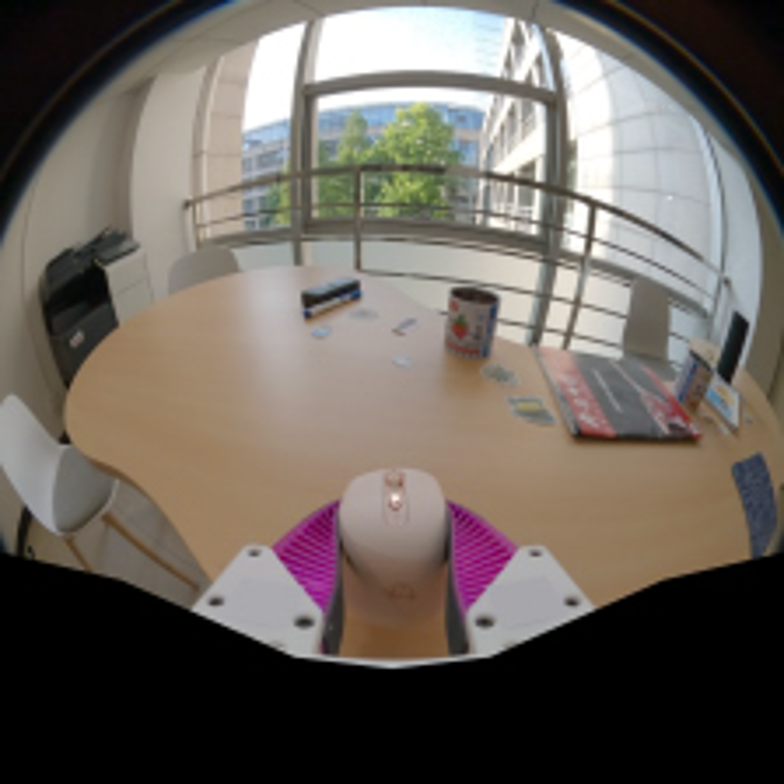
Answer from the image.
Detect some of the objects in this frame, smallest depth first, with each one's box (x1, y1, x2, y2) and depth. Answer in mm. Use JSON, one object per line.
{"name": "small sticker", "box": [508, 396, 556, 424], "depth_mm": 340}
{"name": "strawberry print mug", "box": [444, 287, 500, 357], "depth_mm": 386}
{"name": "small sticker", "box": [480, 364, 518, 385], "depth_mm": 398}
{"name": "small sticker", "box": [392, 318, 416, 336], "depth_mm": 504}
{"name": "white chair", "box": [168, 245, 238, 294], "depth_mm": 1113}

